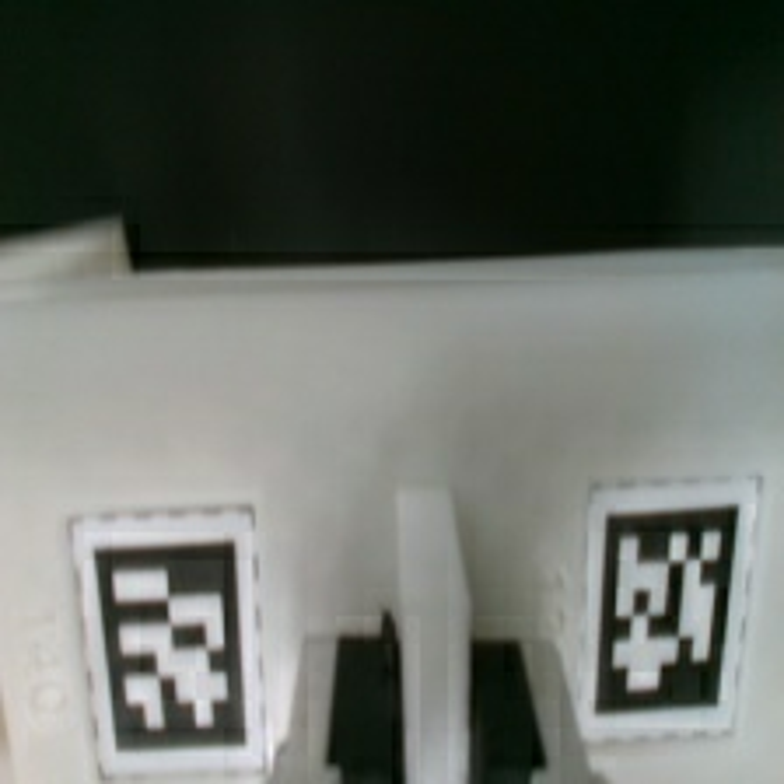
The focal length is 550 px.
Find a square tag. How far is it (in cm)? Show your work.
Position in the image: (166, 596)
Endpoints: (90, 646), (258, 638)
Size in pixels = sqrt((258 - 90)^2 + (646 - 638)^2) = 168 px
Real size: about 3.5 cm
Depth = focal length * real size / size in pixels = 550 * 3.5 / 168 = 11.5 cm
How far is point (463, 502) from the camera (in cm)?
11.2
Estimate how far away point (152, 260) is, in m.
0.149
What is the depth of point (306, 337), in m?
0.107
